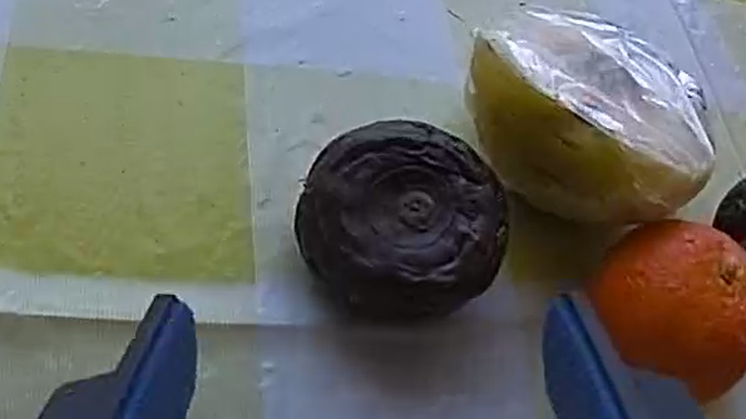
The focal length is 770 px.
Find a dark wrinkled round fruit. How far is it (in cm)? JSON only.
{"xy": [400, 221], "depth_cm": 14.2}
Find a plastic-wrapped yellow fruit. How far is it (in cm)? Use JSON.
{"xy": [588, 124], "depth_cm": 15.0}
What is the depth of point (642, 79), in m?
0.172
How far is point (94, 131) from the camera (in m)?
0.158
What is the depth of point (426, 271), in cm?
13.7
